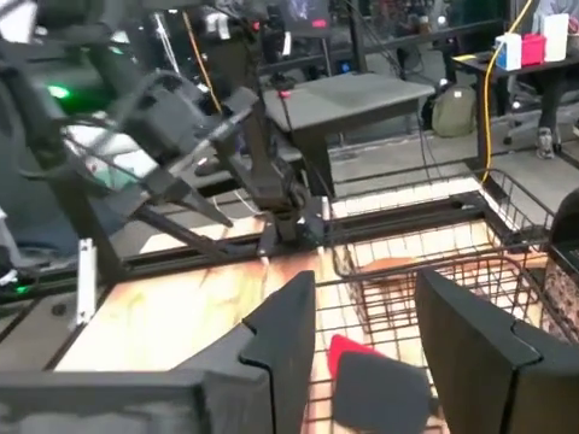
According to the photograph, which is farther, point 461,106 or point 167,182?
point 461,106

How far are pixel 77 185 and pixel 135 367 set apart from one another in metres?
0.338

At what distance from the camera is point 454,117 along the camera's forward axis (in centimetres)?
332.3

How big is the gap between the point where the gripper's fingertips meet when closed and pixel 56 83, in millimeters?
365

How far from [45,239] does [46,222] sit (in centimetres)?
10.6

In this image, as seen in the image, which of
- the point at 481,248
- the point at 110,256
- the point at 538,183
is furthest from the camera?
the point at 538,183

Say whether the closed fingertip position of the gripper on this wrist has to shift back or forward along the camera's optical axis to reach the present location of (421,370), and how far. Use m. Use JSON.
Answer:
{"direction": "forward", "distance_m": 0.266}

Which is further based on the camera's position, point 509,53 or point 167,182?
point 509,53

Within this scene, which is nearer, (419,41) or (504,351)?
(504,351)

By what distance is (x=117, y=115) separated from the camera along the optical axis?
1.267 feet

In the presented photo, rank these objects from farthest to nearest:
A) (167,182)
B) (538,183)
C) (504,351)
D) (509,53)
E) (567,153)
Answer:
(567,153)
(538,183)
(509,53)
(167,182)
(504,351)

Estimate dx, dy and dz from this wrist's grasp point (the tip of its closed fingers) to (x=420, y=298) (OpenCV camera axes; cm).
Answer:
(1.0, 0.3, -1.1)

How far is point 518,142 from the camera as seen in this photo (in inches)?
121.68

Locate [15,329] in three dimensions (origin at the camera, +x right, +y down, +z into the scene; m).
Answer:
(-1.555, 0.644, 2.410)

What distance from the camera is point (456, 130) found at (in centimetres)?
334.2

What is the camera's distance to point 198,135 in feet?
1.346

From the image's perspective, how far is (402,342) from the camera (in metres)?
0.499

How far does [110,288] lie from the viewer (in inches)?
32.16

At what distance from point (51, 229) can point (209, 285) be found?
1747 millimetres

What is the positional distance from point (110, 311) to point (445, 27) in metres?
3.606

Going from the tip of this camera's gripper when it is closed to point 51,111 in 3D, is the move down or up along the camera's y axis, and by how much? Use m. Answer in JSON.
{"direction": "up", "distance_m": 0.110}

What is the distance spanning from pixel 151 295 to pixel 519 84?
11.200ft

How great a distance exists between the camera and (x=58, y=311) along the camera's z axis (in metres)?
2.474

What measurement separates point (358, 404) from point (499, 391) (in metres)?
0.391

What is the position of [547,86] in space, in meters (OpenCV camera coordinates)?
(1.808, -0.923, 2.527)

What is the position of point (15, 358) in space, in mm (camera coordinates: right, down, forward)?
(-1390, 724, 2155)

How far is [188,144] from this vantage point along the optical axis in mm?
404
